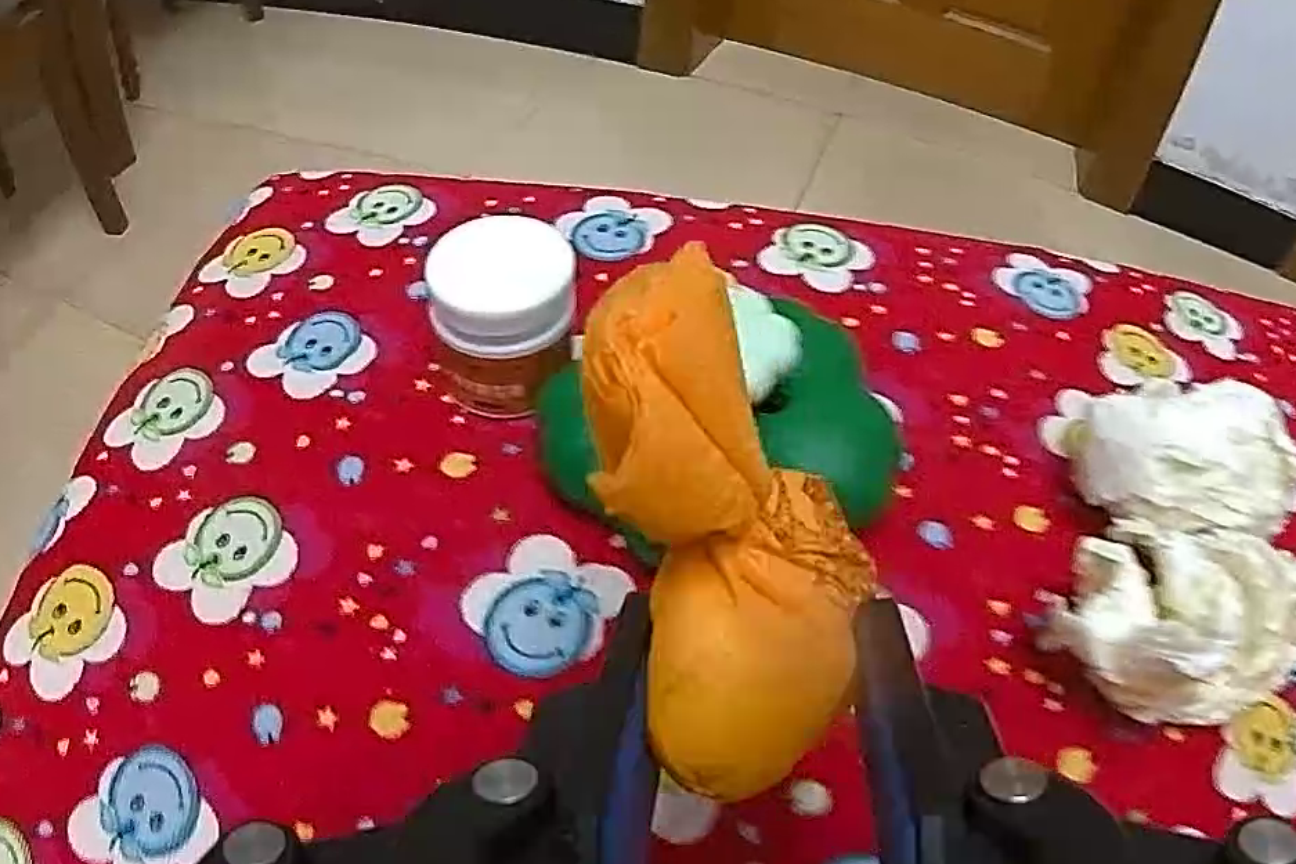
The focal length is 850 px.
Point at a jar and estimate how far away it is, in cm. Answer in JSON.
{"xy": [501, 278], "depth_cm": 21.0}
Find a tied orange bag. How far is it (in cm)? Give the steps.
Position in the image: (762, 584)
Edges: (668, 259), (788, 770)
Size in pixels = sqrt((788 - 668)^2 + (770 - 259)^2) = 525 px
Real size: about 6.8 cm
Depth = focal length * real size / size in pixels = 850 * 6.8 / 525 = 11.0 cm
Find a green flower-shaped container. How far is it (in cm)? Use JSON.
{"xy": [823, 427], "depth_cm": 21.7}
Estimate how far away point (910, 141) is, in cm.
151.6
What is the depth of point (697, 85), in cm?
153.6
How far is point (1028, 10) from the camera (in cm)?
147.1
